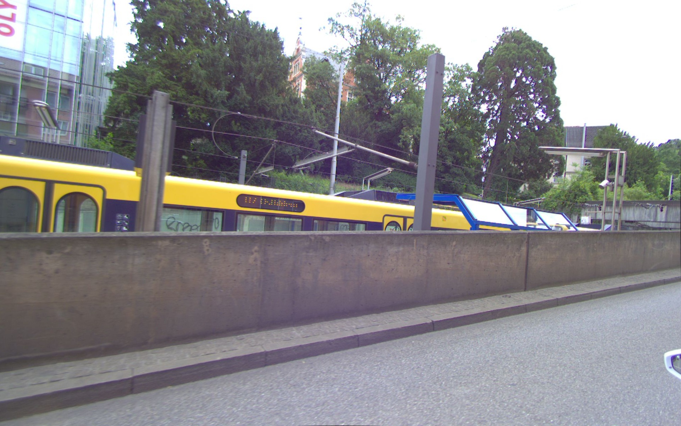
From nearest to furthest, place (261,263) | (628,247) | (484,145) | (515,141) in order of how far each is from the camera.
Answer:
1. (261,263)
2. (628,247)
3. (515,141)
4. (484,145)

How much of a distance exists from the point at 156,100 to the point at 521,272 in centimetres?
636

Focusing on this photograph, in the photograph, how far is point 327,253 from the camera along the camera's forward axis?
4342 mm

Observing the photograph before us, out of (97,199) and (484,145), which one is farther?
(484,145)

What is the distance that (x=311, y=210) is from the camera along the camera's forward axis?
7767mm

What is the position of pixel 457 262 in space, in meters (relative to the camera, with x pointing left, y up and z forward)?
(-1.82, -0.71, 5.56)

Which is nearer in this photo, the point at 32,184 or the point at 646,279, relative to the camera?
the point at 32,184

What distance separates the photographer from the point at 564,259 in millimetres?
7253

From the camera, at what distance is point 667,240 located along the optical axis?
9.98 meters

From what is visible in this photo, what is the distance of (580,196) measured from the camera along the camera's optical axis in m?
24.3

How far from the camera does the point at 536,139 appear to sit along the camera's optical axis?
1399 inches

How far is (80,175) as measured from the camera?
563 centimetres

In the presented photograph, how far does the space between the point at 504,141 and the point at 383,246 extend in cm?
3617

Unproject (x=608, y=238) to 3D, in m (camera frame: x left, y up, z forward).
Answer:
(-6.20, -0.52, 8.18)

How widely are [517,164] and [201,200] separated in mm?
39189

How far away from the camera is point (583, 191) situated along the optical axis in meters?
24.5

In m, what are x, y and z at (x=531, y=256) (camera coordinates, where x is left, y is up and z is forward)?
(-3.55, -0.74, 6.59)

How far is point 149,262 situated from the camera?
3328 mm

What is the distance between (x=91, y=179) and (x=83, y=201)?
0.36 meters

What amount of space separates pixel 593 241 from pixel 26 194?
10739 mm

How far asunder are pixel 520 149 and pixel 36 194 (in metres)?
37.1

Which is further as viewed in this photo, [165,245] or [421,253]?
[421,253]

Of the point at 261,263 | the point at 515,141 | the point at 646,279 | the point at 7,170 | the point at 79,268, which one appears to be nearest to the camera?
the point at 79,268
